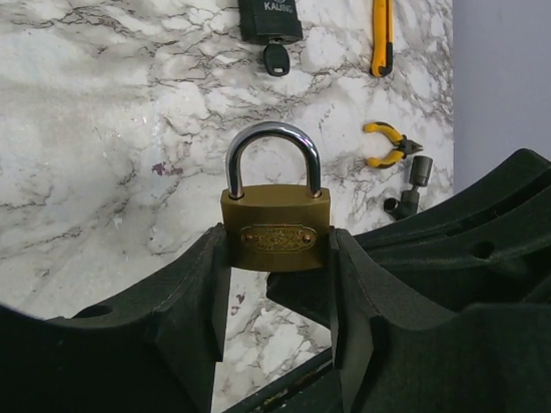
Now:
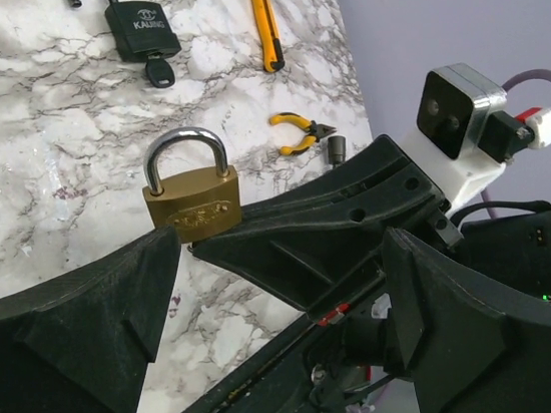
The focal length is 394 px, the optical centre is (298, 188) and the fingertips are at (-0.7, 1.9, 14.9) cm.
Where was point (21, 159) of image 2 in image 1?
[131, 127]
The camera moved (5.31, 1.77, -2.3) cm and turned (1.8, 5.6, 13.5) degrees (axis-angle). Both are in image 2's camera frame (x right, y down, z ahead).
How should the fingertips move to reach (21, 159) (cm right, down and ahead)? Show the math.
In image 1: (131, 127)
Lens distortion: small
Without the rotation = (131, 127) rotated by (-1.8, -5.6, -13.5) degrees = (76, 184)
Shift in x = 76 - 21 = 55 px
Pixels from centre = 76 - 298 = -222 px
Depth = (focal length · move right - pixels from centre · move ahead) / shift = (394 · 5.31 - (-222) · (-2.3)) / 55 = (2092.14 - 510.6) / 55 = 1581.54 / 55 = 28.8 cm
Right of the camera ≈ -20.5 cm
Down from the camera ≈ -2.1 cm
From the fingertips = (right, down, depth) - fingertips = (-20.5, -2.1, 28.8) - (-0.7, 1.9, 14.9) = (-19.8, -4.0, 13.9) cm
Between the fingers? no
